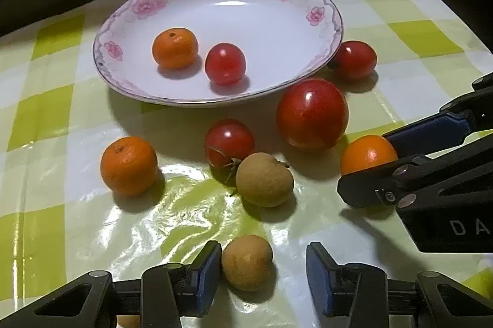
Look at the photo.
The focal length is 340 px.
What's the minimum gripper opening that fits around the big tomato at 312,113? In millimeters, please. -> Approximately 40 millimeters.
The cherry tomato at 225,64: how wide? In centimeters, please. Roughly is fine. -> I'd say 3 centimeters.
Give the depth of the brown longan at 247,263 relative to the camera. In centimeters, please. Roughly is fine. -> Maybe 15 centimeters.
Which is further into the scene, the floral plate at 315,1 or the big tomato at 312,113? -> The more distant is the floral plate.
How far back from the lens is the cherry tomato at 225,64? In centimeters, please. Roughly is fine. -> Depth: 21 centimeters.
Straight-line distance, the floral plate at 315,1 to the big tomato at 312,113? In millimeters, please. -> Just about 128 millimeters.
